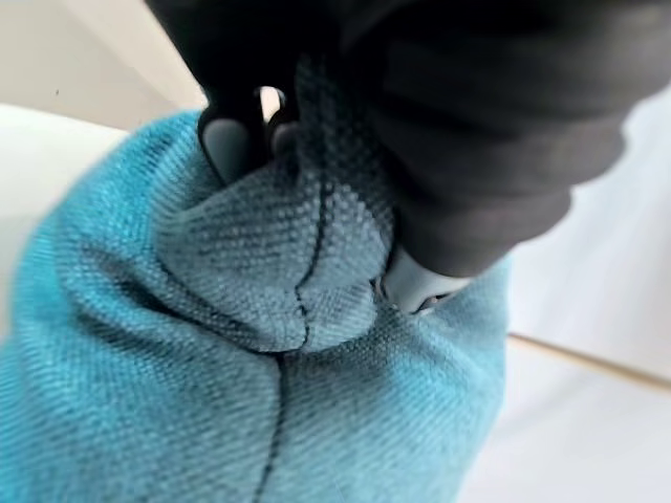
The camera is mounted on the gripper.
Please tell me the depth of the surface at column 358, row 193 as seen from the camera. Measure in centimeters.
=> 7.1 cm
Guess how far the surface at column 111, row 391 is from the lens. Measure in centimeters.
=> 7.4 cm
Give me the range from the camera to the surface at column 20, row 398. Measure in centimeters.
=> 7.5 cm
